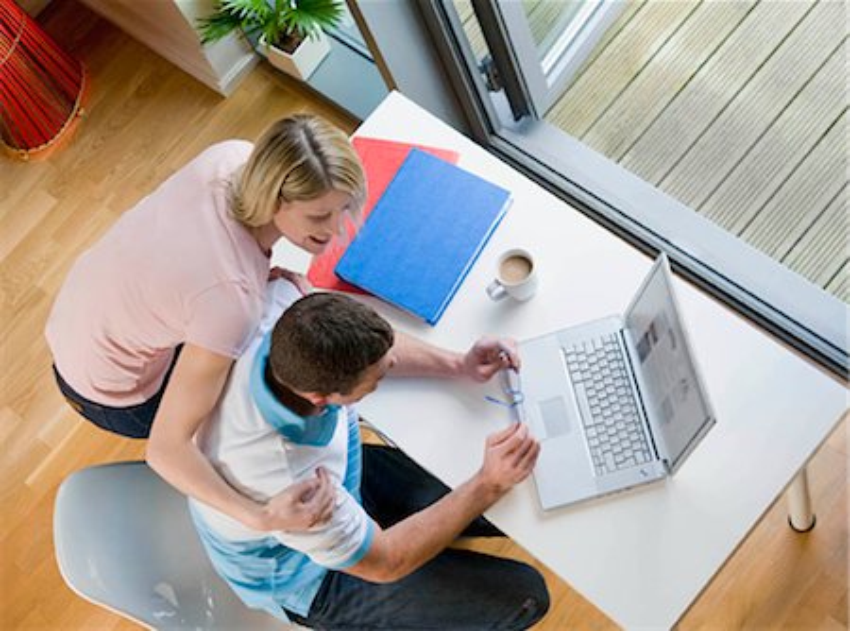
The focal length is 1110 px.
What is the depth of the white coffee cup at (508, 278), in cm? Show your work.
Endpoints: (516, 248), (516, 301)
Physical span ≈ 8.9 cm
Span in pixels = 301 - 248 = 53 px
Depth = focal length * physical span / span in pixels = 1110 * 8.9 / 53 = 186.4 cm
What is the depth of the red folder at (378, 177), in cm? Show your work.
Endpoints: (407, 143), (356, 293)
Physical span ≈ 29.0 cm
Span in pixels = sqrt((407 - 356)^2 + (293 - 143)^2) = 158 px
Depth = focal length * physical span / span in pixels = 1110 * 29.0 / 158 = 203.7 cm
